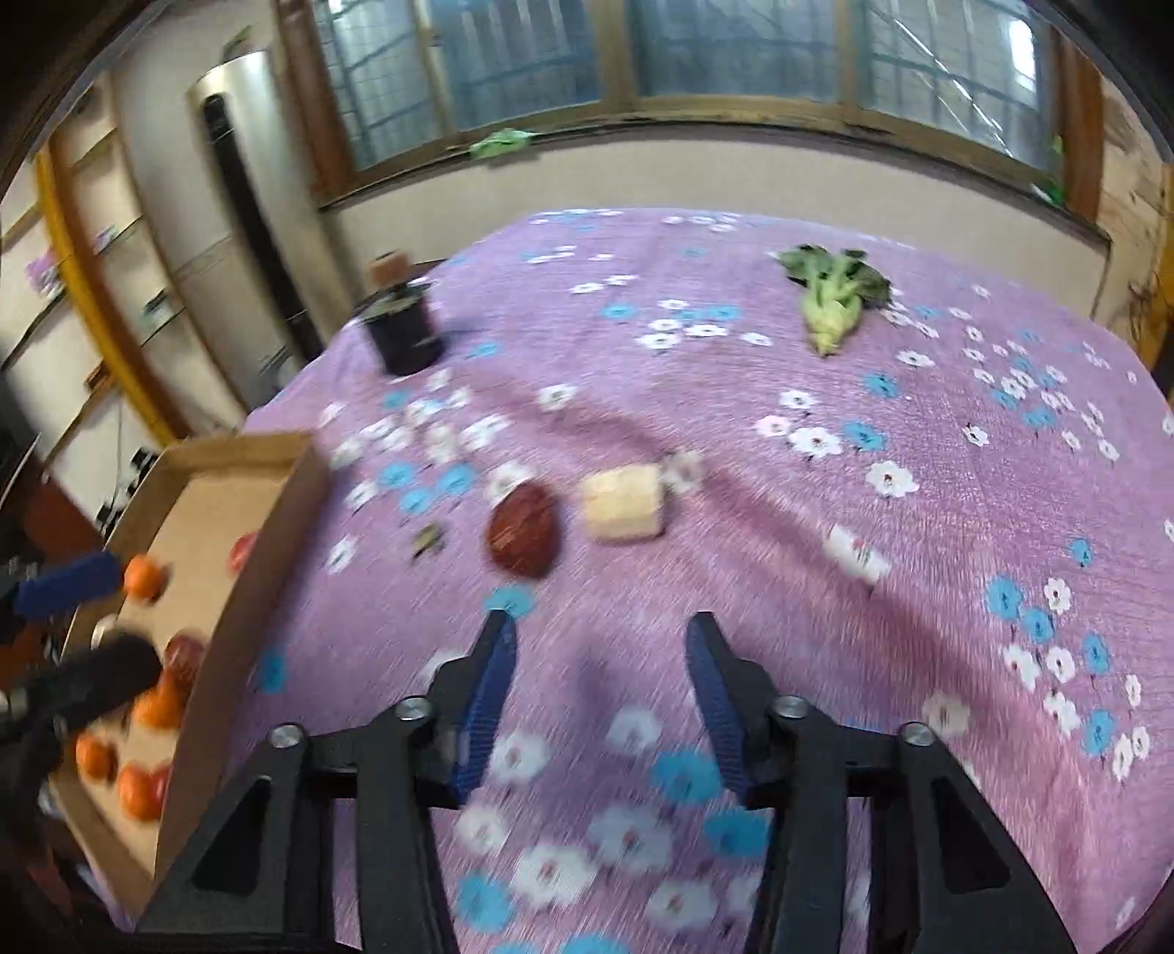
| nearer the camera, the red date near column 525, row 540 or the shallow cardboard tray near column 221, row 448 | the red date |
| the red date near column 525, row 540 width | 3.0 centimeters |
| nearer the camera, the green leafy vegetable near column 833, row 301 or the pale cut chunk near column 624, row 503 | the pale cut chunk |
